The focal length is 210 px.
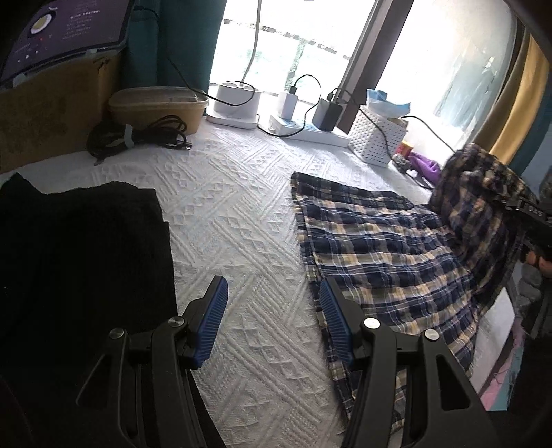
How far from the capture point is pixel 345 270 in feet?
0.62

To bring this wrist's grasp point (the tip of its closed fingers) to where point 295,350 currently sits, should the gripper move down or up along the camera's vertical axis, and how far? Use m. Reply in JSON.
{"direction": "down", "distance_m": 0.052}

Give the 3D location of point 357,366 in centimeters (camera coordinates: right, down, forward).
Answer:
(3.1, 5.1, 6.2)

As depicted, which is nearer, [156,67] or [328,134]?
[156,67]

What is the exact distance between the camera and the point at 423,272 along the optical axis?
210mm

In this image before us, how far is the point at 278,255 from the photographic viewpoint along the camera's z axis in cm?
19.0

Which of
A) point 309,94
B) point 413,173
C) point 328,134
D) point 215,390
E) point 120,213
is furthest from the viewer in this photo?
point 309,94

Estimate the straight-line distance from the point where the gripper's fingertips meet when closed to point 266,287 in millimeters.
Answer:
36

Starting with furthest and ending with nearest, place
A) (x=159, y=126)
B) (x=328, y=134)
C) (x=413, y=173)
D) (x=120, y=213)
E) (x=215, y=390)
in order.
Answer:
1. (x=413, y=173)
2. (x=328, y=134)
3. (x=159, y=126)
4. (x=120, y=213)
5. (x=215, y=390)

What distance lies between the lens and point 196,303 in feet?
0.29

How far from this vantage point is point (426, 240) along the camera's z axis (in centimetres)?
25.6

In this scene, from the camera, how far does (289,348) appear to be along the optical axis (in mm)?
135

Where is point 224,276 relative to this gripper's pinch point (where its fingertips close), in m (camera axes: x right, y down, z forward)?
(-0.037, 0.001, 0.028)

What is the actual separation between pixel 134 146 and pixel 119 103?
77 millimetres

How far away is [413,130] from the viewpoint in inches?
30.55

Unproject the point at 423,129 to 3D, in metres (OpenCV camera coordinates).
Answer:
(0.749, -0.499, 0.776)

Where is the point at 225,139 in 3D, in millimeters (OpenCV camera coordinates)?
(-76, -146, 315)

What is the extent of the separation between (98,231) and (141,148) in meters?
0.16

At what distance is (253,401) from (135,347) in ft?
0.28

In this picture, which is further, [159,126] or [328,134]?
[328,134]

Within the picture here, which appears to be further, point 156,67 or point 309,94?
point 309,94

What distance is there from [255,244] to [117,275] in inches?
4.68

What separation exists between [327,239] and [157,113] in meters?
0.28

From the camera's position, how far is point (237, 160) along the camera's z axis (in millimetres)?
278

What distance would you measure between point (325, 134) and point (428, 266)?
0.33 meters

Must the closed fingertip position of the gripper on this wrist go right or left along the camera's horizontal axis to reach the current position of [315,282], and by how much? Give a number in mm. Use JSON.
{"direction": "right", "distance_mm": 36}

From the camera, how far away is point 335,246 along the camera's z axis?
0.673ft
